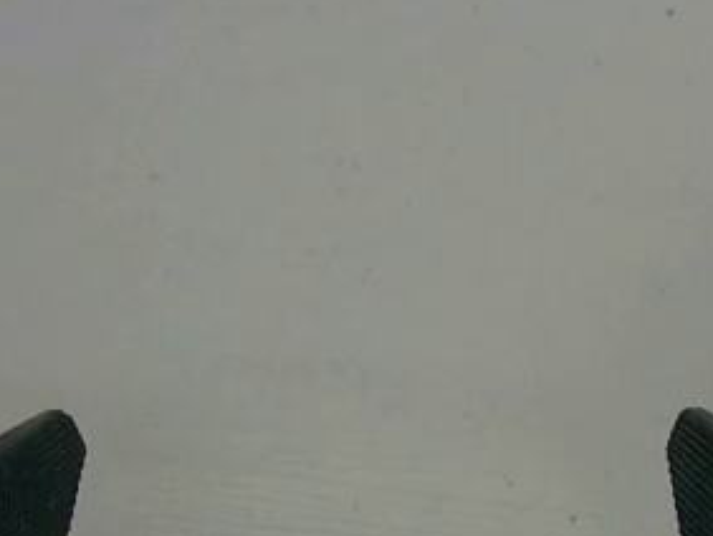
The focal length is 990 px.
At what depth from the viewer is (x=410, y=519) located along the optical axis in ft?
1.361

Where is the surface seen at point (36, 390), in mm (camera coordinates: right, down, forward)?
(-126, 49, 394)

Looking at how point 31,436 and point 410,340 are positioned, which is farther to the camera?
point 410,340

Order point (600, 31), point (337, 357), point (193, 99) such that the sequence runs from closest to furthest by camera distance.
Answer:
1. point (337, 357)
2. point (193, 99)
3. point (600, 31)

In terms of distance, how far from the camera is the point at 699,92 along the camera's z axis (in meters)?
0.560

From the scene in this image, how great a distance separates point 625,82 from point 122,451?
0.336m

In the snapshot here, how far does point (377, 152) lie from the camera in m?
0.482

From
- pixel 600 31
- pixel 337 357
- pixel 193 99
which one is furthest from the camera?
pixel 600 31

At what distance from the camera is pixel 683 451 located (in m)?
0.138

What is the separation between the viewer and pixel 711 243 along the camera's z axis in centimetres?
52.0

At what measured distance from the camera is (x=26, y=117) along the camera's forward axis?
0.438 m

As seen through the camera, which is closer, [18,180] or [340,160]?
[18,180]

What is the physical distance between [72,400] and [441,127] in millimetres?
223

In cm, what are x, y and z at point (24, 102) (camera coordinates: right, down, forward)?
(-14.4, -7.1, 44.1)

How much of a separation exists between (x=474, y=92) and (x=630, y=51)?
0.358ft

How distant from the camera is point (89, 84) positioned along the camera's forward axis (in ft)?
1.485

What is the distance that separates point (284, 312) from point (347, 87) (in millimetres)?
125

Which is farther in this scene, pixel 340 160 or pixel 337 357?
pixel 340 160

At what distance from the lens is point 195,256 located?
1.425ft

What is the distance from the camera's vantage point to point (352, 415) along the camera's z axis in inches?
16.77

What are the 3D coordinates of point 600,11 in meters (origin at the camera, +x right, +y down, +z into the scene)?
(0.139, -0.146, 0.562)

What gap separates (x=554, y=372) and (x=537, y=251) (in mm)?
63

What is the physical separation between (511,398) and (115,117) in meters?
0.220
